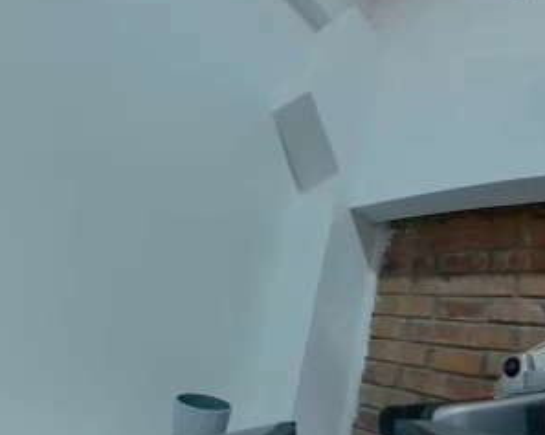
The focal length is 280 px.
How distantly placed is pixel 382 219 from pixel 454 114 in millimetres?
316

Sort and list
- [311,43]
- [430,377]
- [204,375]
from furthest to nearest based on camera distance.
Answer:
[311,43], [204,375], [430,377]

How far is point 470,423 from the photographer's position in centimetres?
8.0

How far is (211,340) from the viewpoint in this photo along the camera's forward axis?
1.864ft

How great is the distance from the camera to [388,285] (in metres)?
0.657

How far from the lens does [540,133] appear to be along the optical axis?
1.282 feet

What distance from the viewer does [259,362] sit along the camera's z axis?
0.597 m

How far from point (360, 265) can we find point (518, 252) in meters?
0.382

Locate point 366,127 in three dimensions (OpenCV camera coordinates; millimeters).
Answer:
(263, -275, 801)

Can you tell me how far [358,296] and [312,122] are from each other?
455mm

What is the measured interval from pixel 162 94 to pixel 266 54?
1.186ft

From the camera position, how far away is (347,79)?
79.2 centimetres

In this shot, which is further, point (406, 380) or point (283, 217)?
point (283, 217)

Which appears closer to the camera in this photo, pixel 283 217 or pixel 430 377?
pixel 430 377

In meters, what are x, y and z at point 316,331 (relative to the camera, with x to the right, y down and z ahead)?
(0.088, 0.241, 0.552)

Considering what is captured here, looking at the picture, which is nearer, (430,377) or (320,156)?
(430,377)

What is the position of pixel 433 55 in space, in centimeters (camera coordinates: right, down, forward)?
(45.6, -53.2, 74.9)

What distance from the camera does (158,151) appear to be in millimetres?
593

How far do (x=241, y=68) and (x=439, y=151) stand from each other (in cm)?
54.6

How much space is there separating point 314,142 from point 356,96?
0.228m

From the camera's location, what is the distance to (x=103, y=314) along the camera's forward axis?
466mm

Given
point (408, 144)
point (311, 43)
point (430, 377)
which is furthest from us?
point (311, 43)

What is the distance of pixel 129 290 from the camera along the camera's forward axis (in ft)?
1.654
